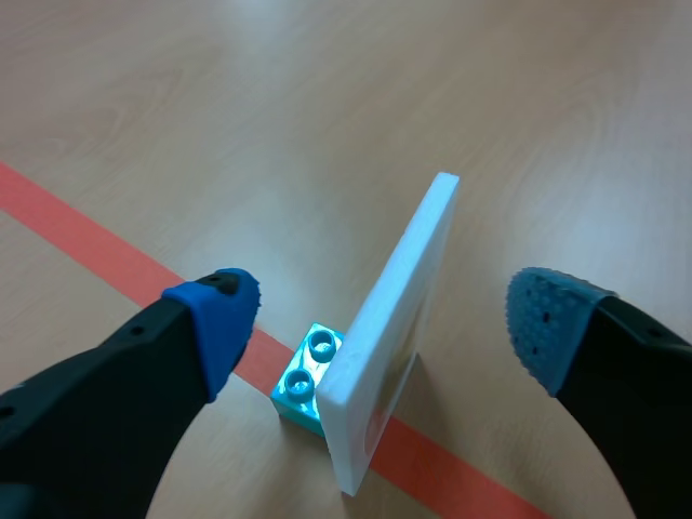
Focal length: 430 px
| depth to the teal brick at pixel x=305, y=378 (m) | 0.140 |
| depth at the surface at x=144, y=199 (m) | 0.197 |
| farther from camera (the surface at x=439, y=450 vs the surface at x=149, y=359) | surface at x=439, y=450 |
